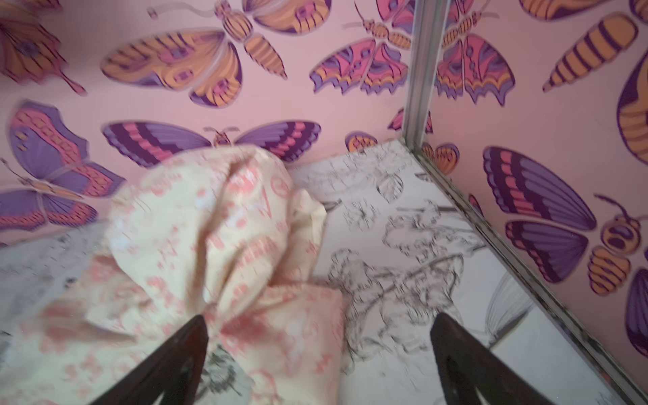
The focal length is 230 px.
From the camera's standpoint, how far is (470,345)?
0.245 feet

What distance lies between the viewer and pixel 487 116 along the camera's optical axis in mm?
326

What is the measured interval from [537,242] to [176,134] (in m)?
0.585

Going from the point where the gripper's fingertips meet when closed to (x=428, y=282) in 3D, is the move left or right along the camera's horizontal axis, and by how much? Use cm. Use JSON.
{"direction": "right", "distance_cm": 13.6}

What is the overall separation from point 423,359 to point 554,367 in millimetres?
117

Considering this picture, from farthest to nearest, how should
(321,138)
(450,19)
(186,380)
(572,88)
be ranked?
(321,138) > (450,19) > (572,88) > (186,380)

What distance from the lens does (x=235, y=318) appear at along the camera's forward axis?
0.839ft

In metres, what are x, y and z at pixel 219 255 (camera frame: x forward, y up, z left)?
(0.253, -0.059, 0.110)

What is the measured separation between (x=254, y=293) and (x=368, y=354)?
0.141 meters

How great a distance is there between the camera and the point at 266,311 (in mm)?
267

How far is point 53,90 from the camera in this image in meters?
0.342

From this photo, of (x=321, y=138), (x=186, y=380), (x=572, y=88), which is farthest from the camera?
(x=321, y=138)

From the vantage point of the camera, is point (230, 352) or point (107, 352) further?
point (107, 352)

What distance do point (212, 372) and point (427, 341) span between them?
9.43 inches

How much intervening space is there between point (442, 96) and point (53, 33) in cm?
59.3

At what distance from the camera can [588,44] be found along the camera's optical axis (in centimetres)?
20.3

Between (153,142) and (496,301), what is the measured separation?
569 millimetres

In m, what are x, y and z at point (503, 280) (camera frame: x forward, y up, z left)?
(0.271, -0.091, -0.220)

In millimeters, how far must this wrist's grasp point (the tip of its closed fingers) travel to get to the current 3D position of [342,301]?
199

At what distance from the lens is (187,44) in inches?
13.48

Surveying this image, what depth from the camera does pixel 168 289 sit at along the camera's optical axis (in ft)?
0.799

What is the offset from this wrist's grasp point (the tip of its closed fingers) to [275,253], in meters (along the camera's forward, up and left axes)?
(0.181, -0.012, 0.053)

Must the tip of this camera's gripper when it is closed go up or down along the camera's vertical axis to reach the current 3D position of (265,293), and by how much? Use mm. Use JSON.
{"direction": "down", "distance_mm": 57}

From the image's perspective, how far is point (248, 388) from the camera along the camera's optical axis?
0.784 feet

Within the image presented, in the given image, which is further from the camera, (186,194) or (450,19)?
(450,19)

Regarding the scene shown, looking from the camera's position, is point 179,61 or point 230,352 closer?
point 230,352

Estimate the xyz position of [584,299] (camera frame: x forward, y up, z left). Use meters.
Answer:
(0.258, -0.107, -0.302)
